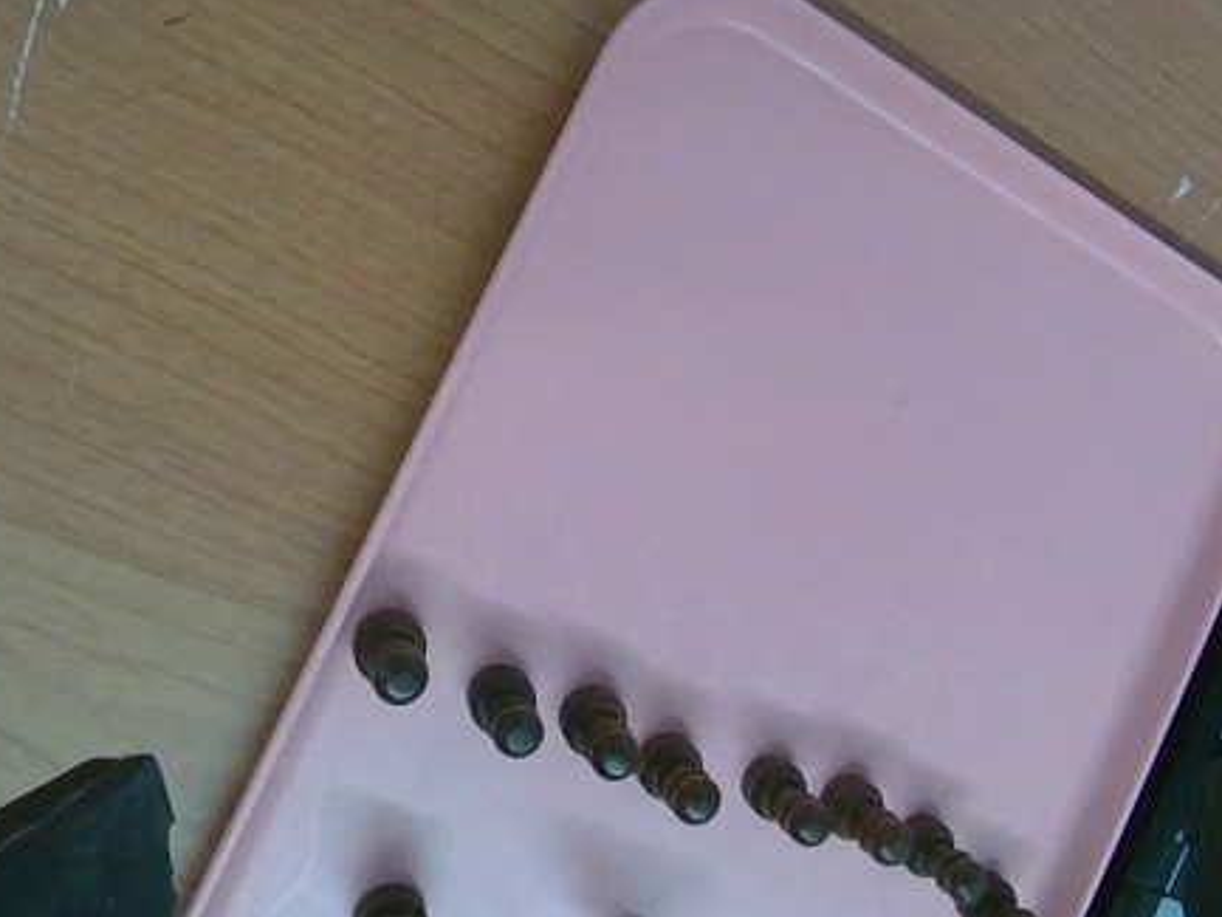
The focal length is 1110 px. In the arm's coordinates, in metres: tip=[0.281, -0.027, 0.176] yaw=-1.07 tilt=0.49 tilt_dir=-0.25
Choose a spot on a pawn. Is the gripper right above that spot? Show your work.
Pawn: pixel (503, 706)
Spot straight below the gripper: (436, 526)
Gap right in the image ~ 0.012 m
Gap up in the image ~ -0.037 m
Image right, in the arm's axes = (cos(yaw), sin(yaw)) = (cos(-1.07), sin(-1.07)) = (0.480, -0.877)
Image up, in the arm's axes = (-sin(yaw), cos(yaw)) = (0.877, 0.480)
Move = gap right * image right + gap up * image up = 0.012 * (0.480, -0.877) + (-0.037) * (0.877, 0.480) = (-0.027, -0.028) m
Target = tip + move = (0.281, -0.027) + (-0.027, -0.028) = (0.254, -0.055) m
Distance to move = sqrt((-0.027)**2 + (-0.028)**2) = 0.039 m
Lined up (within 0.02 m)? 0.039 >= 0.02, so no
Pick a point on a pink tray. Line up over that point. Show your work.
Pink tray: pixel (836, 438)
Spot straight below the gripper: (436, 526)
Gap right in the image ~ 0.099 m
Gap up in the image ~ 0.016 m
Image right, in the arm's axes = (cos(yaw), sin(yaw)) = (cos(-1.07), sin(-1.07)) = (0.480, -0.877)
Image up, in the arm's axes = (-sin(yaw), cos(yaw)) = (0.877, 0.480)
Move = gap right * image right + gap up * image up = 0.099 * (0.480, -0.877) + 0.016 * (0.877, 0.480) = (0.062, -0.079) m
Target = tip + move = (0.281, -0.027) + (0.062, -0.079) = (0.343, -0.106) m
Distance to move = sqrt(0.062**2 + (-0.079)**2) = 0.100 m
Lined up before the move (within 0.02 m)? 0.100 >= 0.02, so no
